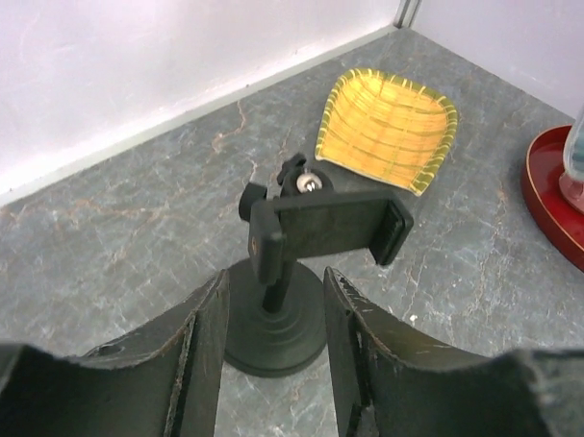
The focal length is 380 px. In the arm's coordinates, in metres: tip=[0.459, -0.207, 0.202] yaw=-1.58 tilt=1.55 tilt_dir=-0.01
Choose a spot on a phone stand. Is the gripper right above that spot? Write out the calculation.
Phone stand: at (275, 331)
Where the gripper would land: (261, 402)
Offset right in the image ≈ 0.010 m
Offset up in the image ≈ 0.051 m
Image right, in the arm's axes = (cos(yaw), sin(yaw)) = (cos(-1.58), sin(-1.58)) = (-0.009, -1.000)
Image up, in the arm's axes = (-sin(yaw), cos(yaw)) = (1.000, -0.009)
Move = offset right · image right + offset up · image up = 0.010 · (-0.009, -1.000) + 0.051 · (1.000, -0.009) = (0.051, -0.010) m
Target = tip + move = (0.459, -0.207) + (0.051, -0.010) = (0.510, -0.217) m
Distance to move = √(0.051² + (-0.010)²) = 0.052 m
Lined up (within 0.02 m)? 0.052 ≥ 0.02, so no
